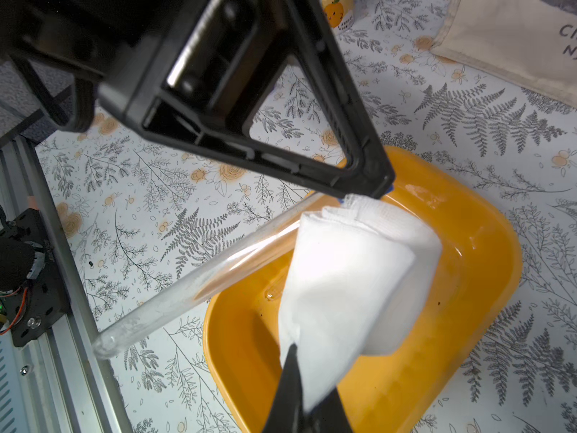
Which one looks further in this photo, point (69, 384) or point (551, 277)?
point (69, 384)

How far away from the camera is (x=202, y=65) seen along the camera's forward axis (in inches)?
2.71

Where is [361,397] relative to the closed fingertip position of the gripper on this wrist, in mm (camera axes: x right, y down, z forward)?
(59, 99, 117)

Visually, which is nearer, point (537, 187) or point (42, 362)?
point (537, 187)

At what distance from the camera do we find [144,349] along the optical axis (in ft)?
0.926

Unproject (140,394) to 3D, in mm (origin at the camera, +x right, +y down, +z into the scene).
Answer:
(-155, 176, 265)

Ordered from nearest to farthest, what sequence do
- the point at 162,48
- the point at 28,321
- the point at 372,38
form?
the point at 162,48 < the point at 28,321 < the point at 372,38

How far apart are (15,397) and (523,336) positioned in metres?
0.537

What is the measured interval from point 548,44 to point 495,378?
33.4cm

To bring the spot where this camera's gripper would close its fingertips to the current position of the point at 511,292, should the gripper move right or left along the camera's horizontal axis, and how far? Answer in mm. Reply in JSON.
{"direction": "right", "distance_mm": 149}

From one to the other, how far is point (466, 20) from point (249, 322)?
44.7 centimetres

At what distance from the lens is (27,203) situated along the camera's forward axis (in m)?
0.431

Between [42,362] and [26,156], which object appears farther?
[26,156]

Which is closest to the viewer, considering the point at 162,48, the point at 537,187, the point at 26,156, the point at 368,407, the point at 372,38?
the point at 162,48

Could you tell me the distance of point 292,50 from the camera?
81 mm

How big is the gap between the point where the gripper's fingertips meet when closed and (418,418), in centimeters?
11.4

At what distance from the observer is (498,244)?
0.183 meters

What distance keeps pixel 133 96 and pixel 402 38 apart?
16.91 inches

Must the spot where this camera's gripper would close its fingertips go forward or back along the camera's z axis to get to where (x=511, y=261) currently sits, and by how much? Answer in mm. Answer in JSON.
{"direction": "forward", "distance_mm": 73}

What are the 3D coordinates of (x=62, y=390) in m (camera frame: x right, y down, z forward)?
(-0.256, 0.185, 0.290)

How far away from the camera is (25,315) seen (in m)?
0.329

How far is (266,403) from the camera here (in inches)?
7.99

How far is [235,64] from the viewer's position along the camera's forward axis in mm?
72

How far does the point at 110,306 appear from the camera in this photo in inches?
12.39

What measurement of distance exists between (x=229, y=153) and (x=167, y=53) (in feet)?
0.091

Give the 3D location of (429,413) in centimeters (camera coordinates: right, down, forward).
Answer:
(11.9, 15.5, 19.6)

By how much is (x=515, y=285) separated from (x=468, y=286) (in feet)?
0.192
